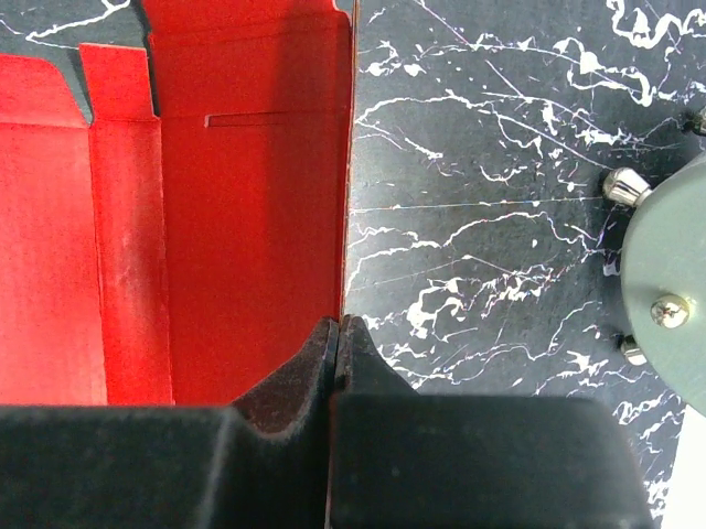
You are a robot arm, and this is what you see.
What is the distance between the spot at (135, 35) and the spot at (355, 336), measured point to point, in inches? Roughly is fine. My estimate is 6 inches.
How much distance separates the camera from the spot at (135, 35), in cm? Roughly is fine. 18 centimeters from the camera.
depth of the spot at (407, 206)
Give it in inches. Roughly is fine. Approximately 10 inches.
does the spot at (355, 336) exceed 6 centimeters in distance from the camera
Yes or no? yes
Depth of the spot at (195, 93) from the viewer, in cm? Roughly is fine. Maybe 17 centimeters.
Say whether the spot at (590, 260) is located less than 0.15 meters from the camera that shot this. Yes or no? no
